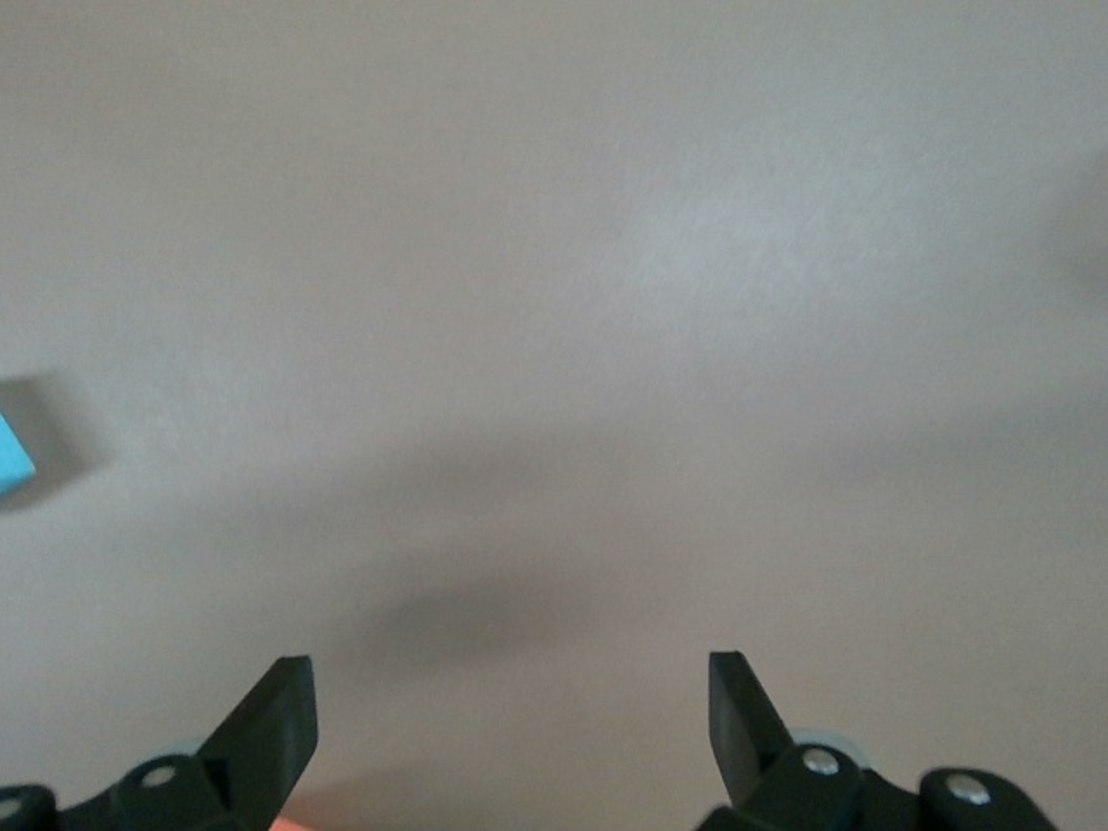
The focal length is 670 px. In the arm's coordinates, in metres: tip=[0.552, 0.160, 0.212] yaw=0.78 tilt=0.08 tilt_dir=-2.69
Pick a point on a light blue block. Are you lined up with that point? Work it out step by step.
Light blue block: at (18, 468)
Going straight down, the gripper lands at: (564, 490)
Gap right in the image ≈ -0.309 m
Gap up in the image ≈ 0.017 m
Image right, in the arm's axes = (cos(yaw), sin(yaw)) = (cos(0.78), sin(0.78)) = (0.711, 0.703)
Image up, in the arm's axes = (-sin(yaw), cos(yaw)) = (-0.703, 0.711)
Move = gap right × image right + gap up × image up = -0.309 × (0.711, 0.703) + 0.017 × (-0.703, 0.711) = (-0.232, -0.205) m
New position = tip + move = (0.552, 0.160) + (-0.232, -0.205) = (0.320, -0.045) m
Length of the move = √((-0.232)² + (-0.205)²) = 0.310 m
Lined up (within 0.02 m)? 0.310 ≥ 0.02, so no
